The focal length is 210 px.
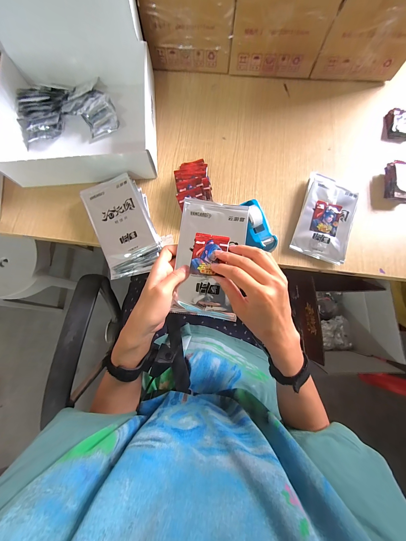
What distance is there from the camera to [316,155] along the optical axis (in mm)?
502

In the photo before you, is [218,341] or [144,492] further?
[218,341]

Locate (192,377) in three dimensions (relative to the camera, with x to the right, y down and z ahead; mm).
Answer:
(-21, 218, 439)

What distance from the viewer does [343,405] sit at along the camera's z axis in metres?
1.103

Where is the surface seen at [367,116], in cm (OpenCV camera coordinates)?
(39.9, -37.4, 51.8)

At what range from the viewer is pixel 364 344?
99.3cm

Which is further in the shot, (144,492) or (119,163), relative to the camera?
(119,163)

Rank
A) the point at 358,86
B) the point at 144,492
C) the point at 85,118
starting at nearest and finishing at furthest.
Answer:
the point at 144,492
the point at 85,118
the point at 358,86

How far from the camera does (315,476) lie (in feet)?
0.834

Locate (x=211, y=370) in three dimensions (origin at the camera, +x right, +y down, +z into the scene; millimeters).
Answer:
(17, 210, 451)

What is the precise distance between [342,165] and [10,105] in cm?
74.4

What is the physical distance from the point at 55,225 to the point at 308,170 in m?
0.585

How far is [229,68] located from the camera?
1.744 feet

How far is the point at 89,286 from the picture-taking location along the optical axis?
1.578ft

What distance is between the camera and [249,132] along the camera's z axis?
514 mm

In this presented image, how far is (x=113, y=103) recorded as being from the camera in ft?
1.670

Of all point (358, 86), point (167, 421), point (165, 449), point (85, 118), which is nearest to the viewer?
point (165, 449)

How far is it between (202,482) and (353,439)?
259 millimetres

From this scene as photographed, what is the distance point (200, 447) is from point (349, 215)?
49.5 centimetres

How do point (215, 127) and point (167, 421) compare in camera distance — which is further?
point (215, 127)

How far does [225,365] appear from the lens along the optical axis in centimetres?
47.4

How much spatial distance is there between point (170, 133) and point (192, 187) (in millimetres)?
188

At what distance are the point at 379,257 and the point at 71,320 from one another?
2.183 ft
